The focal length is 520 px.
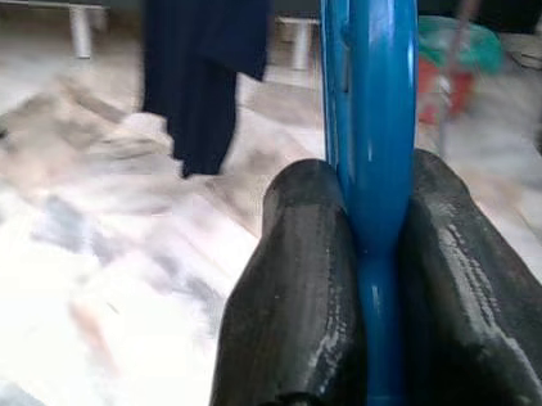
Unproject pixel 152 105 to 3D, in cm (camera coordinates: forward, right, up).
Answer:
(120.3, -27.6, 22.5)

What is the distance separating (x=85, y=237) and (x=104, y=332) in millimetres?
256

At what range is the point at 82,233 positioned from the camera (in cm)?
113.1

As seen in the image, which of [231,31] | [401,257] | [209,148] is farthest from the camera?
[209,148]

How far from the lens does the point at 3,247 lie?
108.6 cm

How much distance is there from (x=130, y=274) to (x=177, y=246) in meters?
0.121

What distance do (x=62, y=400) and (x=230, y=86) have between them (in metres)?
0.632

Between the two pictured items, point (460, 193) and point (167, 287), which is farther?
point (167, 287)

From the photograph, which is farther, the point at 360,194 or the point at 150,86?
the point at 150,86

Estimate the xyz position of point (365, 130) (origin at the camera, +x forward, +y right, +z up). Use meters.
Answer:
(0.070, 0.013, 0.010)

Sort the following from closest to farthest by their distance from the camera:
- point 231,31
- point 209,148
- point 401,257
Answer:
point 401,257
point 231,31
point 209,148

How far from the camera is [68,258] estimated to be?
3.525 ft

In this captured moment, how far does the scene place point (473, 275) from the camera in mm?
60

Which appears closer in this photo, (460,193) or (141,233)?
(460,193)

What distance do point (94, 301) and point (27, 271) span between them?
16.2 cm

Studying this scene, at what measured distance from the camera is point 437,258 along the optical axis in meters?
0.062

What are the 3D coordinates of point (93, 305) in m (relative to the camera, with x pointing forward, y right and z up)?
(0.992, -0.338, -0.194)

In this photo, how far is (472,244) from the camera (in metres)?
0.064

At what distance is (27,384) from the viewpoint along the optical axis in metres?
0.867

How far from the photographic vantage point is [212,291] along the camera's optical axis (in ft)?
3.415

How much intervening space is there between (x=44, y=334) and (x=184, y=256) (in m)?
0.305

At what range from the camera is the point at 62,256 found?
107.9 cm
